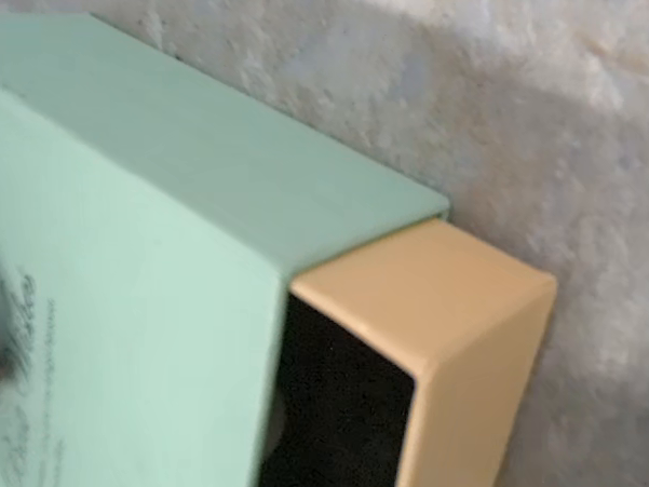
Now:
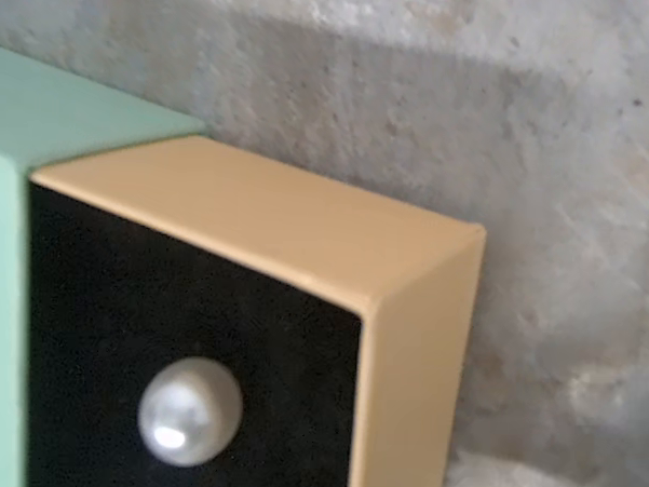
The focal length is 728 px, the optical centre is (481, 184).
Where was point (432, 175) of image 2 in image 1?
out of view
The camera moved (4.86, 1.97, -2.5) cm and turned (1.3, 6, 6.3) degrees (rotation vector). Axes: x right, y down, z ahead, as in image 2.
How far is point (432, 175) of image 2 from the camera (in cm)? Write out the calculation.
Match in image 1: out of view, so can't triangulate
Estimated depth ≈ 11.2 cm
